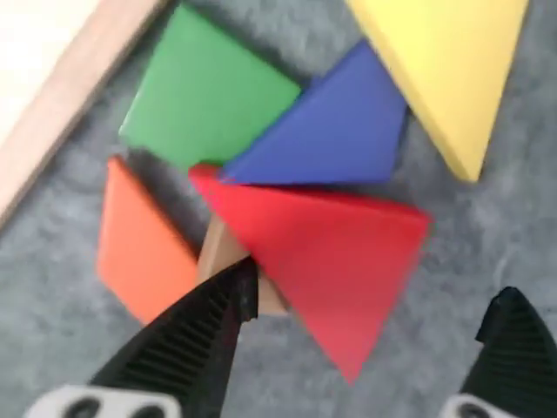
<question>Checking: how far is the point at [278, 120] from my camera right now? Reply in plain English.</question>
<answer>Looks like 4.1 inches.</answer>
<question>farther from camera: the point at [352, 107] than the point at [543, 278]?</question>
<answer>no</answer>
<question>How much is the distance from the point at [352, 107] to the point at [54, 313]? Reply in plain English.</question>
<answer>Close to 4.9 inches.</answer>
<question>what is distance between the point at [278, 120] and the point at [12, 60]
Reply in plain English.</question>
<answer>They're about 2.8 inches apart.</answer>
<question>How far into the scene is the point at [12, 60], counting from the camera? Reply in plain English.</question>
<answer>4.1 inches from the camera.</answer>
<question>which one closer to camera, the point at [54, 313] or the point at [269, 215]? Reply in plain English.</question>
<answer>That's the point at [269, 215].</answer>
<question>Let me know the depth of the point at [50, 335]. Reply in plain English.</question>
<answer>The depth is 5.8 inches.</answer>
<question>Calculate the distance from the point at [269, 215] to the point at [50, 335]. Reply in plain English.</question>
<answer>Straight line: 3.9 inches.</answer>
